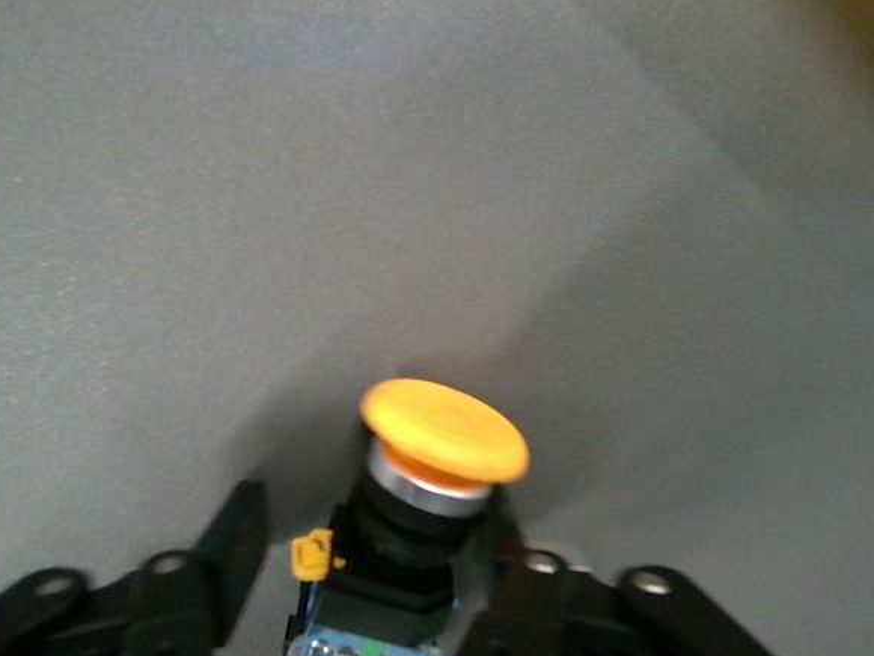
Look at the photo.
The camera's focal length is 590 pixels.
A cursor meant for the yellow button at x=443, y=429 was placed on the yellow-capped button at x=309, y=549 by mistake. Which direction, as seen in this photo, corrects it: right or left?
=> Right
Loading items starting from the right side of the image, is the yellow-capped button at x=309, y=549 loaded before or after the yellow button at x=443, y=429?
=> After
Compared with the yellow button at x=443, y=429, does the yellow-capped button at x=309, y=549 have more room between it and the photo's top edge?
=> Yes
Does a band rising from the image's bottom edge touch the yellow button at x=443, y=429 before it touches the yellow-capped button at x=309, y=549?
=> No
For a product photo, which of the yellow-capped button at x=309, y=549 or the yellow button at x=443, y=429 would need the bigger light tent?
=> The yellow button
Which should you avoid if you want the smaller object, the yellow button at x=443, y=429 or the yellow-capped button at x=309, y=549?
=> The yellow button
